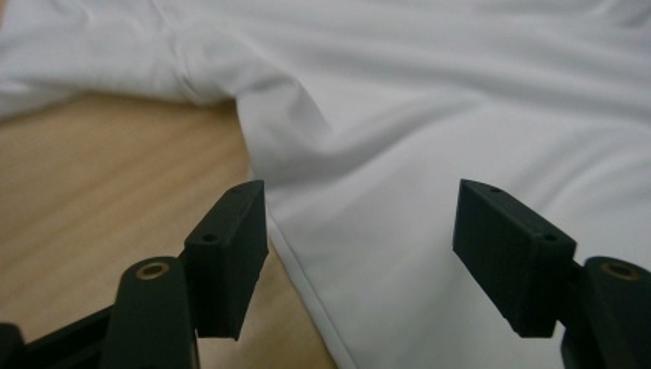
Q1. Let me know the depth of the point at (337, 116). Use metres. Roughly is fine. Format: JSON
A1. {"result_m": 0.14}

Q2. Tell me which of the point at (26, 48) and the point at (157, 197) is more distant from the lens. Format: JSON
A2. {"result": "point at (26, 48)"}

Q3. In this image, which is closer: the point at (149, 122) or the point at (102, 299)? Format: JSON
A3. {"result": "point at (102, 299)"}

